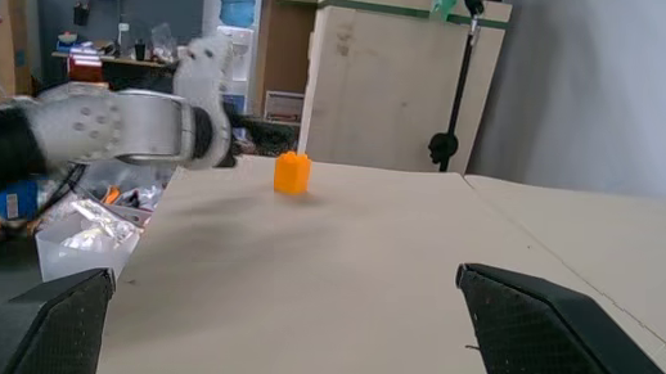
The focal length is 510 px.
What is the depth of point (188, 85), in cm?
44.5
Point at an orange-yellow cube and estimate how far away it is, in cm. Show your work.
Position in the image: (292, 174)
Edge pixels: (289, 193), (295, 153)
Apparent size = √((295 - 289)² + (193 - 153)²) = 40 px
Real size ≈ 4.5 cm
Depth = focal length × real size / apparent size = 510 × 4.5 / 40 = 57.4 cm
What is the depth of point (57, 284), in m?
0.086
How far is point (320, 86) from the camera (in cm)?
127.3
